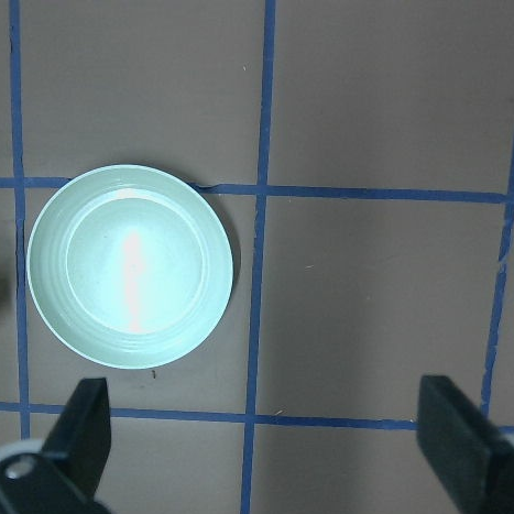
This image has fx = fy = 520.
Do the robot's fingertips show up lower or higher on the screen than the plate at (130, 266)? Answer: Lower
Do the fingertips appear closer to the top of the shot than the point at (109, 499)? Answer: Yes
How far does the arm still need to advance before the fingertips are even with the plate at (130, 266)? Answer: Roughly 0.350 m
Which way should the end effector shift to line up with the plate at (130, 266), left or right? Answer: Left
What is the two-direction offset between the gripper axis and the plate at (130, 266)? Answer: 0.114 m left and 0.039 m down
